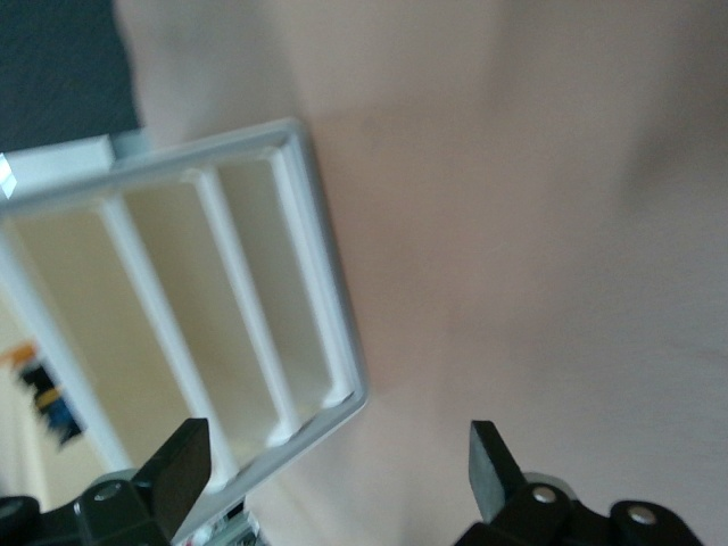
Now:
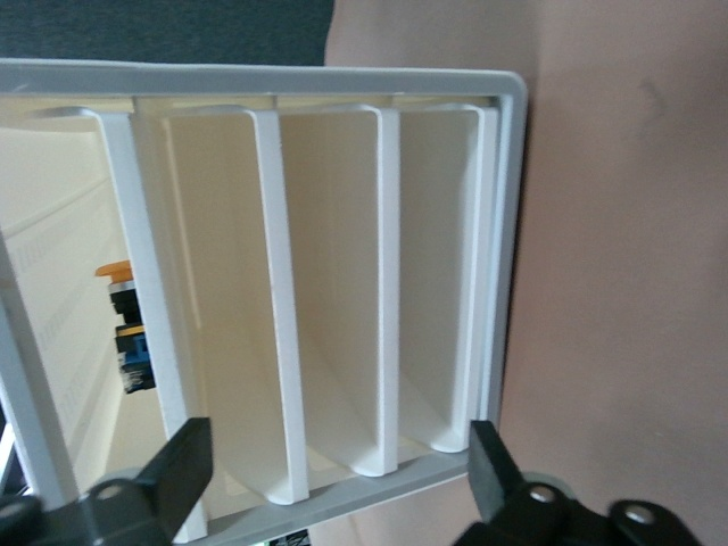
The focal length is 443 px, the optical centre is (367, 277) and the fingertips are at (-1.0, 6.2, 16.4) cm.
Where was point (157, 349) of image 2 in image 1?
[80, 397]
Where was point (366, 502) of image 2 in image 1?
[284, 460]
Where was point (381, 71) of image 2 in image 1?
[191, 148]
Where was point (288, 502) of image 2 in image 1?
[221, 485]
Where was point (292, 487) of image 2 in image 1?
[222, 471]
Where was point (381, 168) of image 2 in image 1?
[216, 213]
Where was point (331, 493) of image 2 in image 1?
[254, 465]
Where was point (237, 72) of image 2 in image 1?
[79, 177]
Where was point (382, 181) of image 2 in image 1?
[219, 220]
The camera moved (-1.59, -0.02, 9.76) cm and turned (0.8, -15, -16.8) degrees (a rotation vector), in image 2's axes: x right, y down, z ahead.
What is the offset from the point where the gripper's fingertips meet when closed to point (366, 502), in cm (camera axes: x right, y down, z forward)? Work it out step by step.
Match in image 1: (284, 460)
Lens distortion: small
With the camera's turn undone = (284, 460) rotated by (-0.8, 15, 16.8) degrees = (350, 447)
Disparity in y = 447 − 502 = -55 px
Pixels from centre = 447 − 277 = 170 px
Depth = (focal length × move down − pixels from centre × move ahead) ÷ disparity = (443 × (-0.02) − 170 × 9.76) ÷ (-55) = (-8.86 − 1659.2) ÷ (-55) = -1668.06 ÷ (-55) = 30.3 cm
Right of the camera = (x − centre x) × depth ÷ focal length = (366 − 367) × 30.3 ÷ 443 = -0.1 cm
Down from the camera = (y − centre y) × depth ÷ focal length = (502 − 277) × 30.3 ÷ 443 = 15.4 cm
From the fingertips = (right, down, depth) − fingertips = (-0.1, 15.4, 30.3) − (-1.0, 6.2, 16.4) = (0.9, 9.2, 13.9) cm
Between the fingers? no
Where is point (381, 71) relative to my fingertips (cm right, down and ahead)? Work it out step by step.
Match in image 1: (191, 148)
Lens distortion: small
With the camera's turn undone = (191, 148) rotated by (-0.8, 15, 16.8) degrees = (354, 135)
Disparity in y = 135 − 71 = 64 px
Pixels from centre = 135 − 277 = -142 px
Depth = (focal length × move down − pixels from centre × move ahead) ÷ disparity = (443 × (-0.02) − (-142) × 9.76) ÷ 64 = (-8.86 − (-1385.92)) ÷ 64 = 1377.06 ÷ 64 = 21.5 cm
Right of the camera ≈ 0.7 cm
Down from the camera ≈ -10.2 cm
From the fingertips = (right, down, depth) − fingertips = (0.7, -10.2, 21.5) − (-1.0, 6.2, 16.4) = (1.7, -16.4, 5.1) cm
Between the fingers? no
